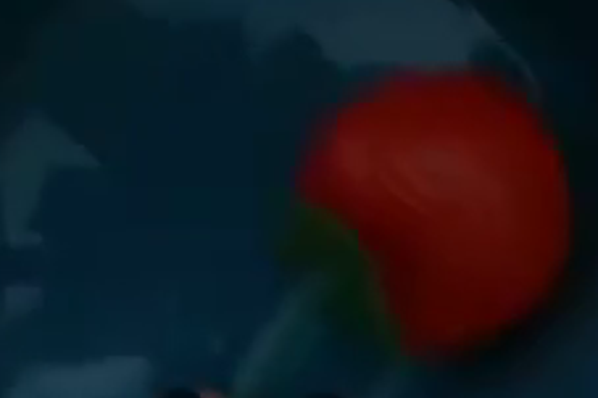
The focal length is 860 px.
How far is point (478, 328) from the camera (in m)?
0.12
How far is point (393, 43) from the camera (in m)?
0.13
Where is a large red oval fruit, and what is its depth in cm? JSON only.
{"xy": [435, 175], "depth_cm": 11.1}
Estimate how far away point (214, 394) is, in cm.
14.6
